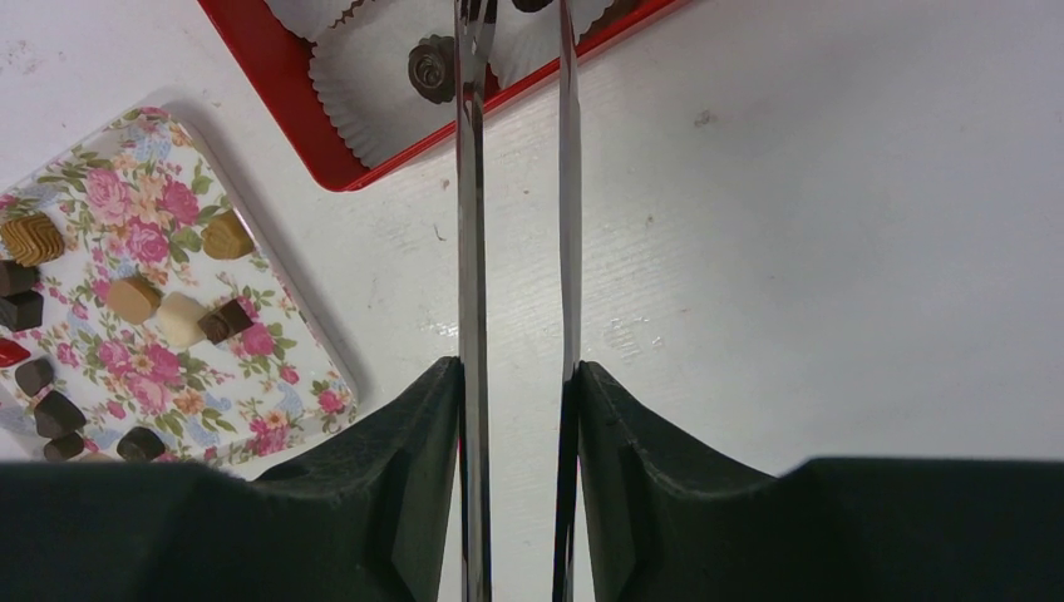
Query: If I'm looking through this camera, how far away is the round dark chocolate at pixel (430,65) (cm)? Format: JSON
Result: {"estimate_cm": 24.6}
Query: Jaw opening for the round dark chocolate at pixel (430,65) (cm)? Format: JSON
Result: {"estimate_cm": 2.1}
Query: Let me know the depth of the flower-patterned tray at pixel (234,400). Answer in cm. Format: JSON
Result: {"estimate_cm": 37.0}
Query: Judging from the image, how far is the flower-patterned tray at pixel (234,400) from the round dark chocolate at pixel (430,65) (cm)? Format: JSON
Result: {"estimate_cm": 26.6}
